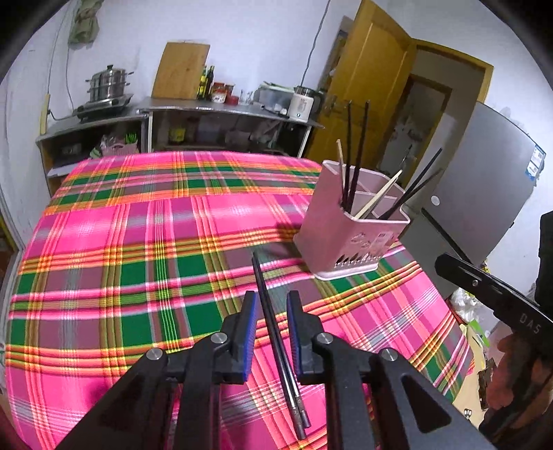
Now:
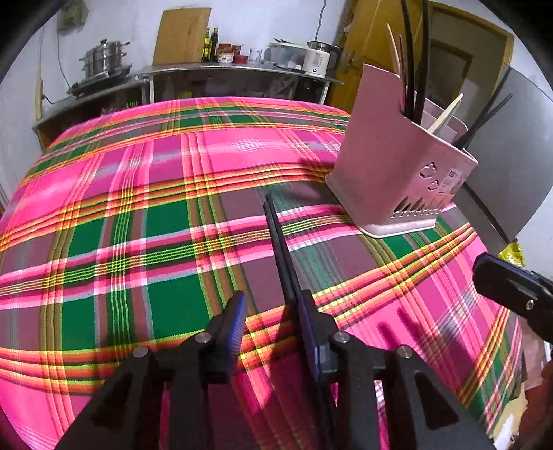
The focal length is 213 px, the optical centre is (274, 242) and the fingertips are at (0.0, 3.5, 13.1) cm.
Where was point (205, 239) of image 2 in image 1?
[217, 280]
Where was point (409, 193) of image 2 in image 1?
[344, 252]
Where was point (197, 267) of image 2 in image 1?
[214, 297]
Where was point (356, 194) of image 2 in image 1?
[312, 252]
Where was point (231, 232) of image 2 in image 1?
[232, 276]
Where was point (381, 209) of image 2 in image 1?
[327, 262]
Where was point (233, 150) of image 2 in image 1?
[230, 215]
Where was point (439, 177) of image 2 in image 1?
[369, 239]
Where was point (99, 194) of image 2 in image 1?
[137, 242]
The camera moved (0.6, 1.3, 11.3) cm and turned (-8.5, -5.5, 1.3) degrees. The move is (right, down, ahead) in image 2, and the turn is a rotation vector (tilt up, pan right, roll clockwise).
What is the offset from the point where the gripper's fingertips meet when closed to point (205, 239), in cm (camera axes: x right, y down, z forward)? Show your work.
Match in image 1: (217, 280)
Lens distortion: small
With the camera's turn undone = (217, 280) rotated by (8.5, 5.5, -1.3) degrees = (240, 249)
Shift in x = 240 - 205 = 35 px
Pixels from centre = 240 - 274 = -34 px
Depth = (focal length * move right - pixels from centre * move ahead) / shift = (213 * 0.6 - (-34) * 11.3) / 35 = (127.8 - (-384.2)) / 35 = 512 / 35 = 14.6 cm
Right of the camera ~ -4.9 cm
Down from the camera ~ -0.2 cm
From the fingertips = (right, down, depth) - fingertips = (-4.9, -0.2, 14.6) - (0.0, 3.5, 13.1) = (-4.9, -3.7, 1.5) cm
Between the fingers? no
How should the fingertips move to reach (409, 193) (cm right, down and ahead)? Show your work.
Match in image 1: (344, 252)
Lens distortion: too large to triangulate
Depth by eye ~ 15.2 cm
Right of the camera ~ 11.5 cm
Down from the camera ~ -4.1 cm
From the fingertips = (right, down, depth) - fingertips = (11.5, -4.1, 15.2) - (0.0, 3.5, 13.1) = (11.5, -7.6, 2.1) cm
Between the fingers? no
